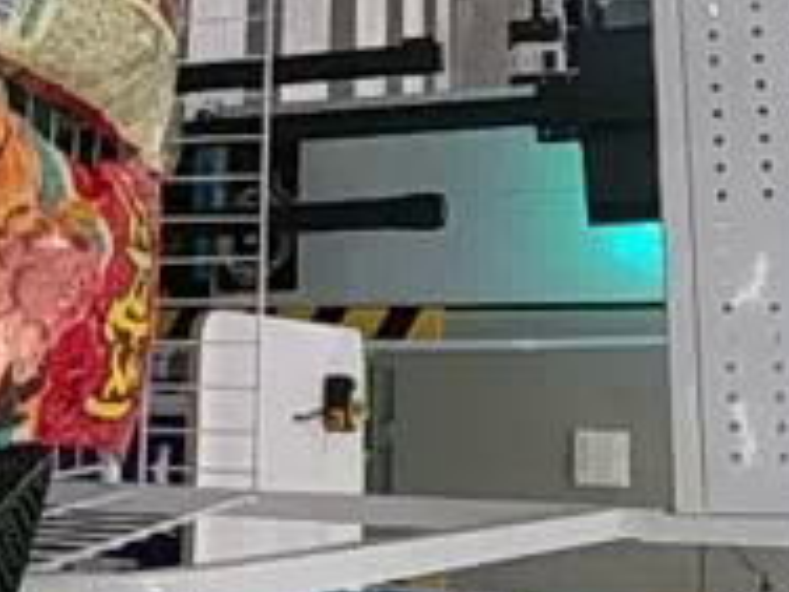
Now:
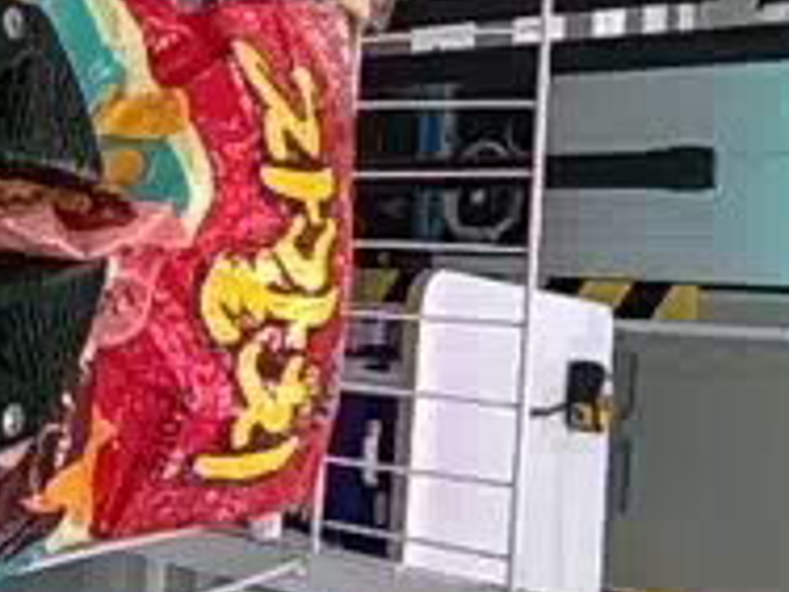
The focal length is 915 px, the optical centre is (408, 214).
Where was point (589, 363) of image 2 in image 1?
[342, 376]
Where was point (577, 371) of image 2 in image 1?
[332, 383]
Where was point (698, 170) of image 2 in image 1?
[431, 212]
